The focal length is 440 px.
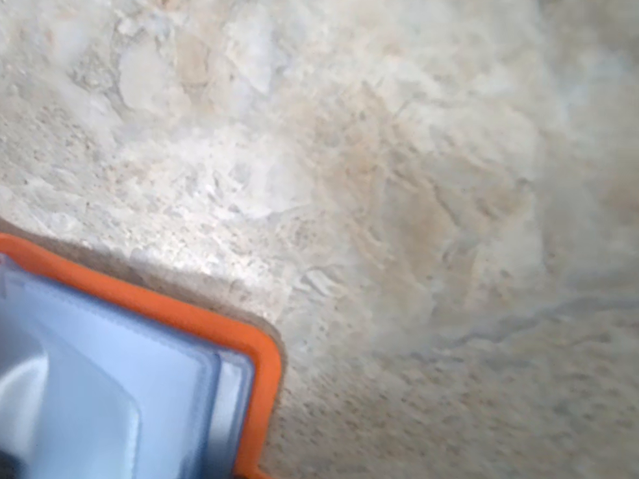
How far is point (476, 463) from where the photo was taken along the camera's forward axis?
8.8 cm

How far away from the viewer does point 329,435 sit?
0.298 ft

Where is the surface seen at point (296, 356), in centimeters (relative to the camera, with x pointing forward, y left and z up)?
(8.9, 0.5, -2.2)

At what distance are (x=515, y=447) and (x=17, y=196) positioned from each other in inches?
4.50

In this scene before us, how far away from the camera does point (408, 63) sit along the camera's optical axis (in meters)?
0.08

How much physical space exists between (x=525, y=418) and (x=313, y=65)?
0.07m

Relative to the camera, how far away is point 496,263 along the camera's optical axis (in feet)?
0.27

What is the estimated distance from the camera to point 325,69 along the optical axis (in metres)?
0.08

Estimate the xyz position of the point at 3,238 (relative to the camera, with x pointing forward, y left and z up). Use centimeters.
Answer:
(9.1, 7.7, 0.0)

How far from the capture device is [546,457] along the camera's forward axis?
0.281 ft

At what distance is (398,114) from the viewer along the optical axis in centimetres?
7.9

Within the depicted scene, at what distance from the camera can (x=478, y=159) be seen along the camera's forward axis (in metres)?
0.08

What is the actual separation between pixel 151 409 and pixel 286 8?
76 millimetres

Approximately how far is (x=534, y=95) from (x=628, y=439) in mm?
53

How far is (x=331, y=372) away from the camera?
0.09m

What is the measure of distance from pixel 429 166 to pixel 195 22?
4.8cm

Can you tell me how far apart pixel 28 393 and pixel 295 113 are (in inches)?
3.19

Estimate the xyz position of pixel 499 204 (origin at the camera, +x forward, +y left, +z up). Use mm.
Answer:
(79, -27, 5)
